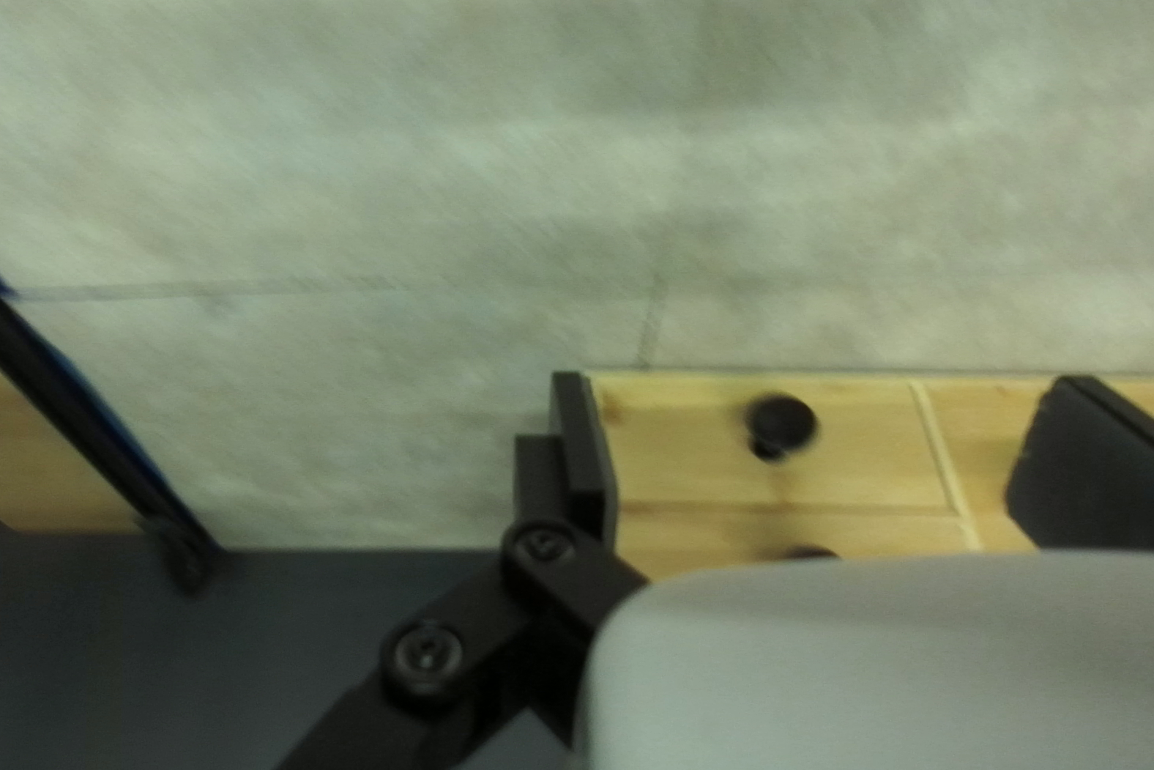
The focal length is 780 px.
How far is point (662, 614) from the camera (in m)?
0.077
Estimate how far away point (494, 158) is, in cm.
29.6
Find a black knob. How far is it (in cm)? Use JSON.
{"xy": [783, 422], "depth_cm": 32.6}
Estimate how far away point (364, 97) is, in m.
0.277
